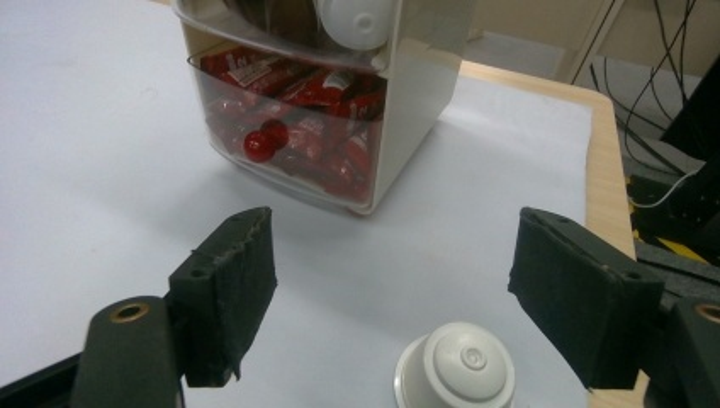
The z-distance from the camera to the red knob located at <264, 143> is 8 inches.
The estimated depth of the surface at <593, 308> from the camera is 3 inches.
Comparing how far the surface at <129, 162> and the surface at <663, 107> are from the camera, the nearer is the surface at <129, 162>.
